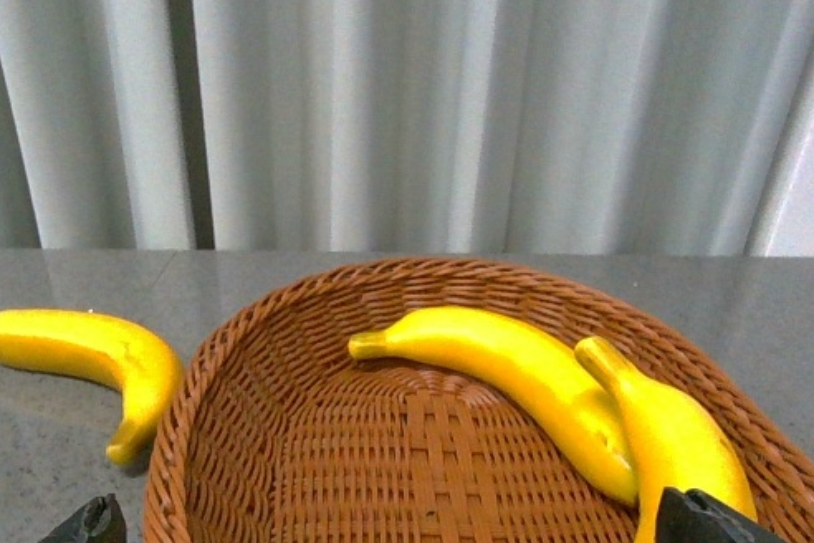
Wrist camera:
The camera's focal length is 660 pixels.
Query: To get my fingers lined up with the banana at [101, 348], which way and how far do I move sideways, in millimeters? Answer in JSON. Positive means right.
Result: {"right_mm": -139}
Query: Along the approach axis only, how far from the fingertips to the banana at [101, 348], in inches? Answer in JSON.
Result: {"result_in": 10.7}
